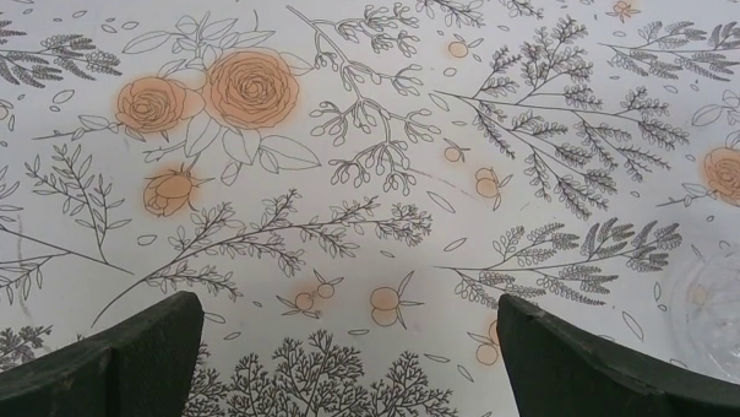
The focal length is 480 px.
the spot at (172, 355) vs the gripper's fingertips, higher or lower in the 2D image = lower
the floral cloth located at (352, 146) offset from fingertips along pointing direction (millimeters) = 78
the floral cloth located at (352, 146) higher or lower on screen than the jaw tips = higher
